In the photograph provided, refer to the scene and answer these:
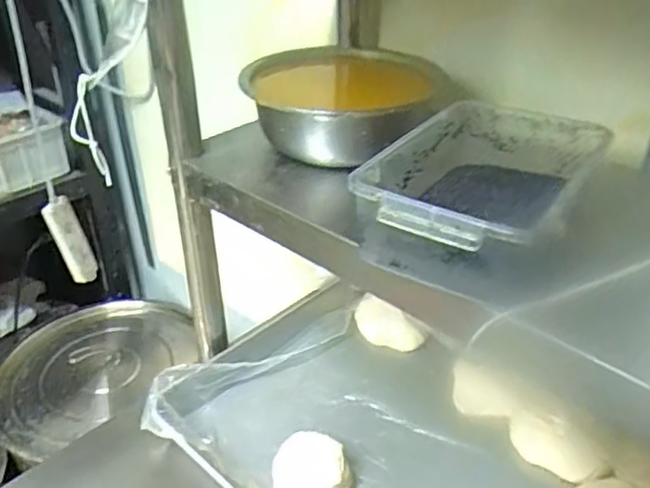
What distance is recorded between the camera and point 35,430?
1226 mm

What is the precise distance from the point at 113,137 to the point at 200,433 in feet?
3.494

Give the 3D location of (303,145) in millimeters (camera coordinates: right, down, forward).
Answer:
(-20, -92, 580)

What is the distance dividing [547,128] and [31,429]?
1139 mm

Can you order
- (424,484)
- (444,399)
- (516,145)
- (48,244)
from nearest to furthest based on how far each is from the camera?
(516,145), (424,484), (444,399), (48,244)

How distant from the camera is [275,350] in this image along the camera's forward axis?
30.19 inches

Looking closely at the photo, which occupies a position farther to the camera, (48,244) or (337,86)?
(48,244)

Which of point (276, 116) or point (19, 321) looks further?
point (19, 321)

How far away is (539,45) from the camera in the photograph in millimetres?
551

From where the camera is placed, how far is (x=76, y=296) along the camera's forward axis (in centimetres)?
174.5

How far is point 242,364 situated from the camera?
0.745 m

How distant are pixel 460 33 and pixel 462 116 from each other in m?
0.211

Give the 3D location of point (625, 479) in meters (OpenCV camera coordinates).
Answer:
(0.296, 0.232, 0.612)

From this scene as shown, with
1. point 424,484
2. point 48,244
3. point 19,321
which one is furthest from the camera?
point 19,321

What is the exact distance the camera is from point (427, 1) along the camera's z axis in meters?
0.743

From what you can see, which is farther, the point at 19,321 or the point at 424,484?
the point at 19,321

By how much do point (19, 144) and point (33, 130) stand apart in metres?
0.088

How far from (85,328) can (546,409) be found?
1.155 m

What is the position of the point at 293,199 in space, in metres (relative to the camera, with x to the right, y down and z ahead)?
(-0.031, -0.044, 0.606)

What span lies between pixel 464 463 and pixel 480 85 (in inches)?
16.12

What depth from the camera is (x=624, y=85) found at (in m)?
0.546

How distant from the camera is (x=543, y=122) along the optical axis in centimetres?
53.1

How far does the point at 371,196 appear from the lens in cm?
41.2
